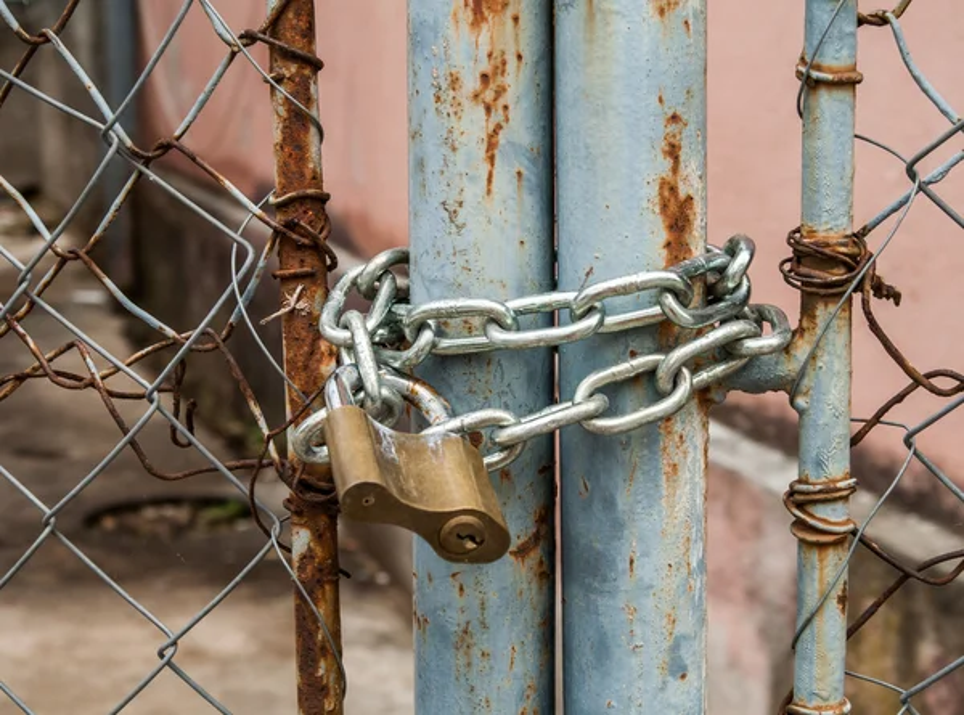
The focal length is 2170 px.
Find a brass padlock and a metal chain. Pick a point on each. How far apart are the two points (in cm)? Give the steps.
Brass padlock: pixel (412, 479), depth ≈ 74.8 cm
Metal chain: pixel (505, 328), depth ≈ 78.2 cm
Offset in the image plane ≈ 6.2 cm
Depth offset = 78.2 − 74.8 = 3.4 cm
Distance = √(offset in the image plane² + depth offset²) = √(6.2² + 3.4²) = 7.1 cm
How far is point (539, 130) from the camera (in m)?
0.827
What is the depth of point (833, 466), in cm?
84.4
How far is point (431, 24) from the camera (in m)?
0.811
